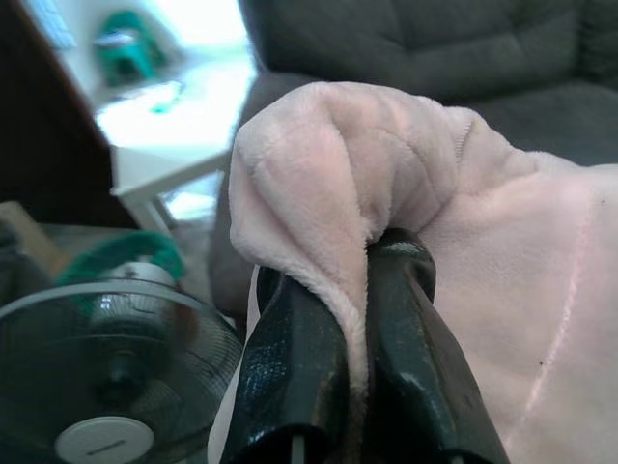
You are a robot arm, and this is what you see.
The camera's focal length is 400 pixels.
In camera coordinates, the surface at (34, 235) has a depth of 95.9 cm.
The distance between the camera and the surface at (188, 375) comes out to 50.0 cm.
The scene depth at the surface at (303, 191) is 6.6 cm.
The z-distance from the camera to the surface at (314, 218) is 6.5 cm.
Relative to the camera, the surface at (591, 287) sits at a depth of 10.1 cm.
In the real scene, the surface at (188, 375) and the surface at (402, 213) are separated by 48.6 cm, point to point.
